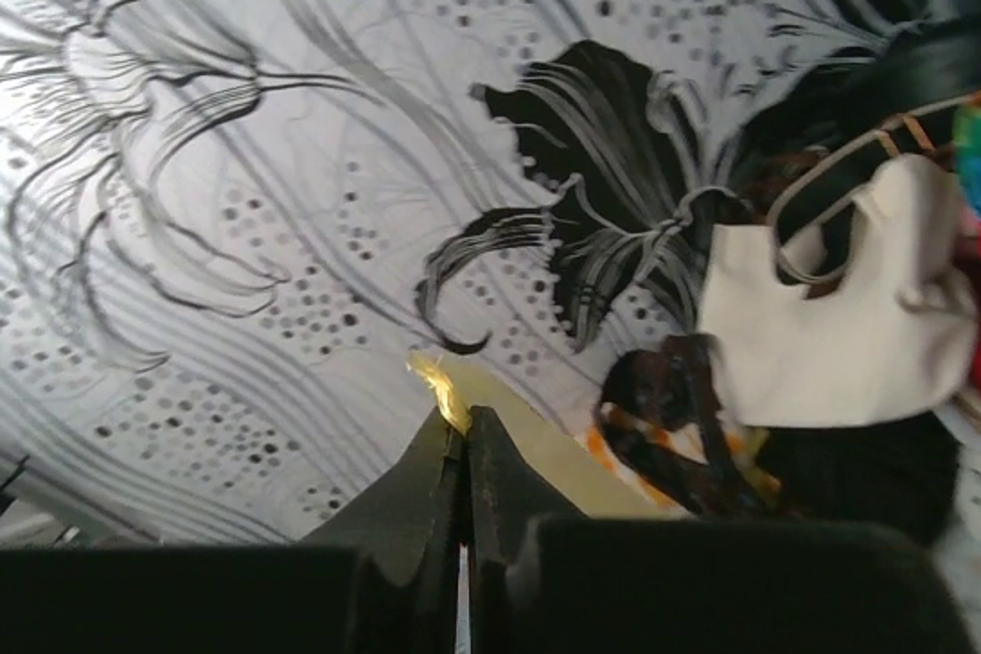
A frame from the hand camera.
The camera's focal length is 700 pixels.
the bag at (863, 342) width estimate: 25.6 centimeters.
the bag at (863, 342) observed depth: 57.3 centimeters.
